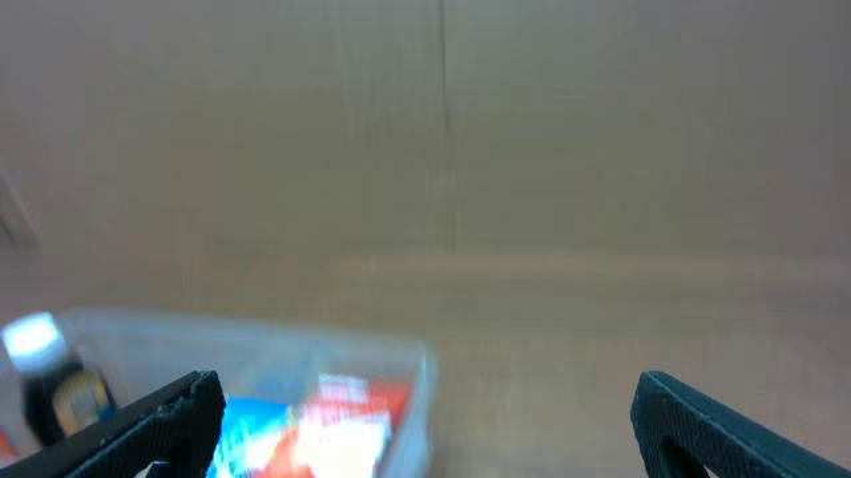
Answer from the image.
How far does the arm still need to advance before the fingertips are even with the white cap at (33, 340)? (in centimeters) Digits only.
17.3
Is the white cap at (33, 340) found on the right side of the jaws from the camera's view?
No.
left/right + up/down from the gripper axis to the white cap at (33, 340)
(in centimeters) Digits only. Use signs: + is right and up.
(-27.8, -12.3)
